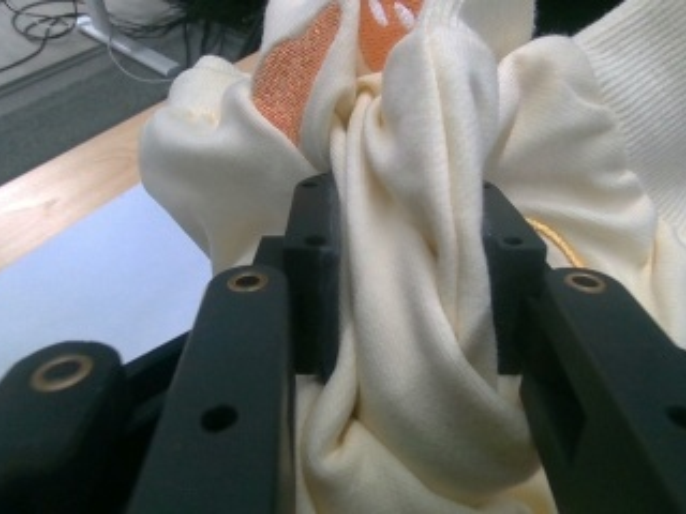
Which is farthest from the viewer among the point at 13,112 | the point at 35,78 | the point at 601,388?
the point at 35,78

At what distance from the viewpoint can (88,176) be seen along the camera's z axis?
402mm

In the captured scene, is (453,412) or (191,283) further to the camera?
(191,283)

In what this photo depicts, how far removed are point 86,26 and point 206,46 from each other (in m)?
0.45

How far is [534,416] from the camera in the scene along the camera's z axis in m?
0.08

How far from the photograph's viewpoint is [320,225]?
89 millimetres

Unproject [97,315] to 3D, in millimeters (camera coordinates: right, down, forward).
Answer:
(-158, 38, 304)

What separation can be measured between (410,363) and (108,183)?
0.39 m

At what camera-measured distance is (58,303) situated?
0.31 meters

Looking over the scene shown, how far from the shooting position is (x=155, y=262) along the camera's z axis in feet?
1.10

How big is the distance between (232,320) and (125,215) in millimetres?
329

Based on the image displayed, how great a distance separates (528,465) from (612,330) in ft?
0.11

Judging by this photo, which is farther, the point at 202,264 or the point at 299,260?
the point at 202,264

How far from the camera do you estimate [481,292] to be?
8.5 centimetres

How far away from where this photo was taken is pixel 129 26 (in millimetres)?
1716

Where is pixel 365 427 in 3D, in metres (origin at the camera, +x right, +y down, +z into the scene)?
(0.004, 0.032, 0.088)

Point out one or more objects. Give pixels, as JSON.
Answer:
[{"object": "cream garment", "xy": [410, 322]}]

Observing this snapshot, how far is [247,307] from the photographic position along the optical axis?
0.07 metres
